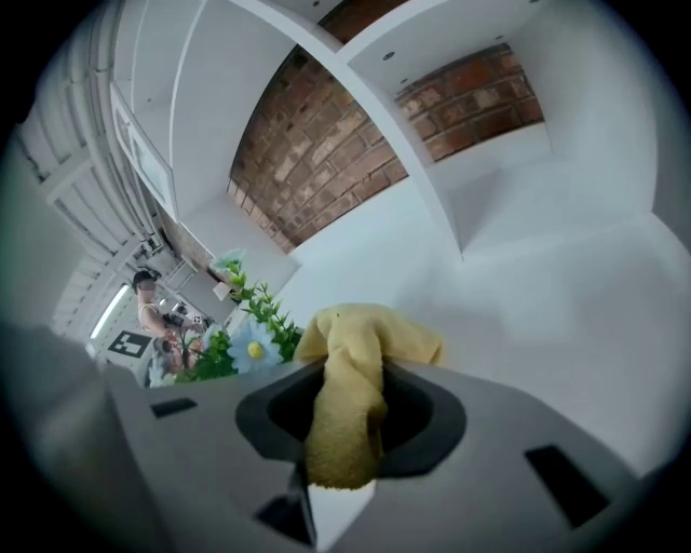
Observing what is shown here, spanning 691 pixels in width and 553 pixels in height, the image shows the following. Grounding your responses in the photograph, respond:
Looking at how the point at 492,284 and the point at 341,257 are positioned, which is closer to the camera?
the point at 492,284

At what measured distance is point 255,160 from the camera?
507mm

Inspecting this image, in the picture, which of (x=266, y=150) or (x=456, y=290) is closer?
(x=456, y=290)

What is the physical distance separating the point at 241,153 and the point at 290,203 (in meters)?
0.304

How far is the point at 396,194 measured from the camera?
1.212 feet

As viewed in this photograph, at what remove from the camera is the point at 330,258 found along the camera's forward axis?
0.542 m

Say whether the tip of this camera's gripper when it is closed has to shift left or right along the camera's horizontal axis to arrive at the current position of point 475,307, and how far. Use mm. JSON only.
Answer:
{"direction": "right", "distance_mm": 133}

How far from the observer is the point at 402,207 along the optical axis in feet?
1.255

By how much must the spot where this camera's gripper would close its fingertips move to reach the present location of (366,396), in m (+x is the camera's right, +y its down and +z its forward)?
(0.016, 0.014, -0.030)

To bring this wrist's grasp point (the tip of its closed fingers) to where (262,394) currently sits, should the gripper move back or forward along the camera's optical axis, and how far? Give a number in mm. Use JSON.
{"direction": "back", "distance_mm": 54}

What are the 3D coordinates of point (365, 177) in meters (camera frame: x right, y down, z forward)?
(0.046, -0.288, 0.442)

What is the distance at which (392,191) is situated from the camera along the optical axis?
37.1 centimetres

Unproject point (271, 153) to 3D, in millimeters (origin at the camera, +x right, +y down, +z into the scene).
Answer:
(-279, -431, 472)

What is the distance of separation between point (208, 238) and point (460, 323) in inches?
31.39

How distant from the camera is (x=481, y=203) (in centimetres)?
21.2

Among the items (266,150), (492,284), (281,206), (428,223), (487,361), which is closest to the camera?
(487,361)

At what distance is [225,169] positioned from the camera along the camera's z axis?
46.6 centimetres

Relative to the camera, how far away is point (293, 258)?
77.0 cm

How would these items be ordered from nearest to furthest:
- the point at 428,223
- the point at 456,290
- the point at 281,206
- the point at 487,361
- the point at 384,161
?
1. the point at 487,361
2. the point at 456,290
3. the point at 428,223
4. the point at 384,161
5. the point at 281,206

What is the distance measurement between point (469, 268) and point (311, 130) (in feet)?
1.736

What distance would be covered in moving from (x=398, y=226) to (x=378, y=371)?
348 mm

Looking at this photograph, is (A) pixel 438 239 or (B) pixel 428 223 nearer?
(A) pixel 438 239

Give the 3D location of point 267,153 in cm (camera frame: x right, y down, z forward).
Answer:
(-29.9, -43.8, 47.5)

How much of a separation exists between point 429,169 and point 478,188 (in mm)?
164

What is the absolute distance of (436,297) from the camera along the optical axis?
180 mm

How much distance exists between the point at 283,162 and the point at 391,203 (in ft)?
1.354

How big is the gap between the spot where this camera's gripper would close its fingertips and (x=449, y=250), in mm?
172
